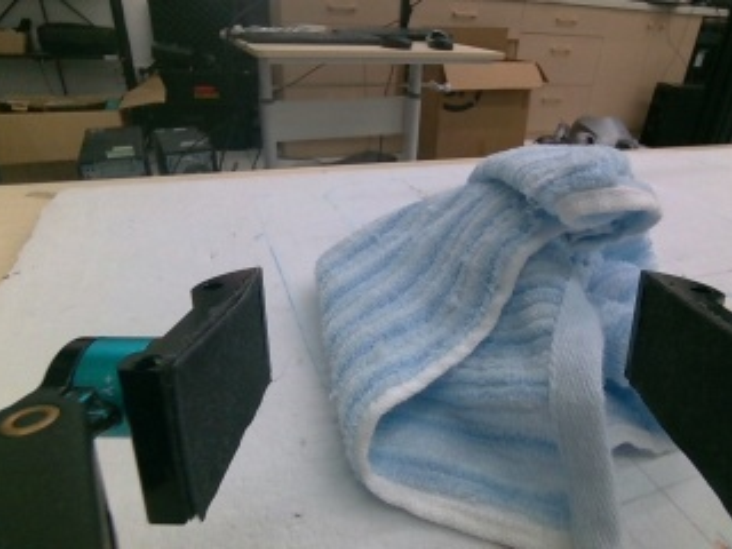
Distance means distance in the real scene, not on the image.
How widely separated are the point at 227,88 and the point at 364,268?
8.122 feet

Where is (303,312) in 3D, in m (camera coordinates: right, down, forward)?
(-0.029, 0.018, 0.240)

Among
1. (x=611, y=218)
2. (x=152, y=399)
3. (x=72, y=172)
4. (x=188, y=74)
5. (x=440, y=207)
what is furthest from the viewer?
(x=188, y=74)

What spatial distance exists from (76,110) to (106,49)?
20.16 inches

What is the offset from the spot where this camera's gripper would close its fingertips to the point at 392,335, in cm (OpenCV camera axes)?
(-0.8, 1.4, 6.8)

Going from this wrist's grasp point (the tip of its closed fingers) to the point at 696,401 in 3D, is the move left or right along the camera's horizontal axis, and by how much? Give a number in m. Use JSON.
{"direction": "right", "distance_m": 0.037}

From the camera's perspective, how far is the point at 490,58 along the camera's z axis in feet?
5.131

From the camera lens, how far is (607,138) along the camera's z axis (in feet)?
7.855

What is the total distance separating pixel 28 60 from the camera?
97.25 inches

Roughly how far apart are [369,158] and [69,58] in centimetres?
149.6

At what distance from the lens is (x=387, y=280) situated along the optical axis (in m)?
0.209

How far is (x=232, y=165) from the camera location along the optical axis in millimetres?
2305

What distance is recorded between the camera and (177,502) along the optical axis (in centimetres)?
7.1

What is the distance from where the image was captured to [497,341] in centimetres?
16.4

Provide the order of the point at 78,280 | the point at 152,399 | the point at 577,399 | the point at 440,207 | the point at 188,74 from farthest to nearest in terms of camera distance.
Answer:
the point at 188,74 → the point at 78,280 → the point at 440,207 → the point at 577,399 → the point at 152,399

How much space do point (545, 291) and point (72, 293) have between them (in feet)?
0.726

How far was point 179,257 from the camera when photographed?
28.8 centimetres

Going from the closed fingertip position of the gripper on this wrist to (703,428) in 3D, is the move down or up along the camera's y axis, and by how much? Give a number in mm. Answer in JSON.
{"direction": "down", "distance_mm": 17}

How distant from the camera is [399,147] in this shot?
2.357m

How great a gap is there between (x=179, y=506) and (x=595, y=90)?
3175 millimetres

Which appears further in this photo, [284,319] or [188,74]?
[188,74]

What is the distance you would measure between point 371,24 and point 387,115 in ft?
1.718

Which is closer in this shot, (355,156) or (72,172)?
(72,172)

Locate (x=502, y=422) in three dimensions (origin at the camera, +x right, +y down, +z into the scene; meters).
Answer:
(0.043, 0.047, 0.155)

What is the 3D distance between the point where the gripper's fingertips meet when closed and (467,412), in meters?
0.066

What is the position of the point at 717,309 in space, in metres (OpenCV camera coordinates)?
(0.058, 0.006, 0.078)

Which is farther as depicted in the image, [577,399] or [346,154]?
[346,154]
